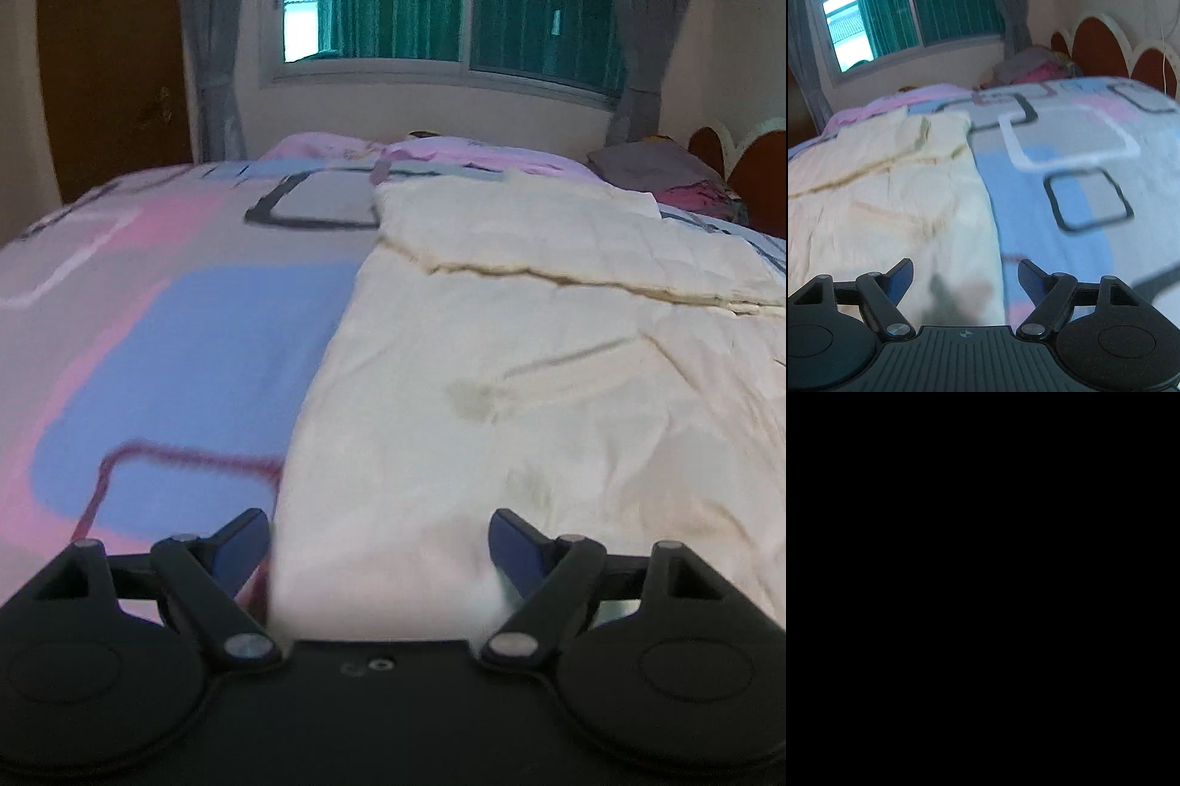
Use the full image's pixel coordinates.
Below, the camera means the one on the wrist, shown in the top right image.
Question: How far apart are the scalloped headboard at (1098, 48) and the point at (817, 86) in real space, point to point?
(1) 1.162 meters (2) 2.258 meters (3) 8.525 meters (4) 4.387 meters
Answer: 2

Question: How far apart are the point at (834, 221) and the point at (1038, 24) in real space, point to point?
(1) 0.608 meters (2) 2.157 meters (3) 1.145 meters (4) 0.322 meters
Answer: 2

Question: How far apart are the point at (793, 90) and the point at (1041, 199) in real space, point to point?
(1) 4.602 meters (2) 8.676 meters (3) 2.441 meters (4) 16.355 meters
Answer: 3

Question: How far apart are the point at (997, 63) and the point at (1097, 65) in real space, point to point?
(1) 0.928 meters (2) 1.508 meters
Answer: 1

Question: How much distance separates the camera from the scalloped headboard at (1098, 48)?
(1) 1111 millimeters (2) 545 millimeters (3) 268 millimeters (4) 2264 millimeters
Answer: 1

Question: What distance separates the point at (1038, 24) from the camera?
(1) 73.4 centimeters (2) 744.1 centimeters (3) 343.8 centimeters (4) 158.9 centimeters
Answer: 4

